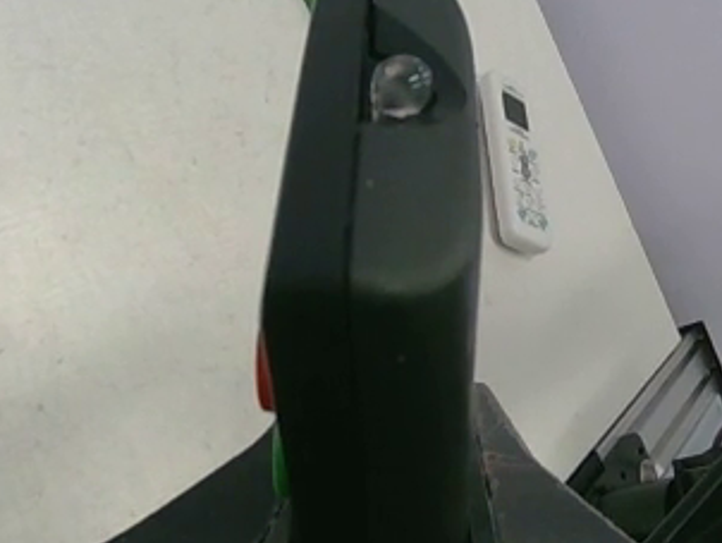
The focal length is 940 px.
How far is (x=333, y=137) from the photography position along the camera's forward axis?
8.0 centimetres

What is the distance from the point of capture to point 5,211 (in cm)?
37.2

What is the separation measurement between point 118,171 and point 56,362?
0.094 m

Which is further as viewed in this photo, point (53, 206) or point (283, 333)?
point (53, 206)

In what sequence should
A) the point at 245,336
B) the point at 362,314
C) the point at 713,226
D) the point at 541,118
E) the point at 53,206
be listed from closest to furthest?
the point at 362,314 < the point at 53,206 < the point at 245,336 < the point at 541,118 < the point at 713,226

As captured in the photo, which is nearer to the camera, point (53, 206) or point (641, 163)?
point (53, 206)

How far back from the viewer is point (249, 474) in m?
0.101

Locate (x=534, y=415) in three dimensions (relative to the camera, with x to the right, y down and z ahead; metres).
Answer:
(0.113, 0.093, 0.604)

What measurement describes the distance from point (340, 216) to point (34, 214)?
33.4 centimetres

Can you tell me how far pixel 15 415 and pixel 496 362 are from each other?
0.320m

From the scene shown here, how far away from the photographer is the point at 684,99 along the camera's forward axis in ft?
2.595

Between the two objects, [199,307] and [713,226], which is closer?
[199,307]

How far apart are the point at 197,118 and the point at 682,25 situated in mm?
488

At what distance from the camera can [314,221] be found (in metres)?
0.072

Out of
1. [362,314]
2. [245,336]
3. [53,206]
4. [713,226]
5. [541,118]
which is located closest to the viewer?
[362,314]

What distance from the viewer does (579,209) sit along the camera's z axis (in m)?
0.745

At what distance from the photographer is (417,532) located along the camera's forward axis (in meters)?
0.079

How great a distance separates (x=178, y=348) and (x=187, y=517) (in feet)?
1.078

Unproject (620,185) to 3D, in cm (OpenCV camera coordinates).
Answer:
(23.8, -7.9, 84.6)

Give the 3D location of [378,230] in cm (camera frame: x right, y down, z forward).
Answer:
(0.1, -0.3, 7.0)

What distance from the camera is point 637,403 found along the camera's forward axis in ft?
2.350

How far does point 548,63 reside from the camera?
0.785m

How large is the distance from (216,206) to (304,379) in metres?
0.390
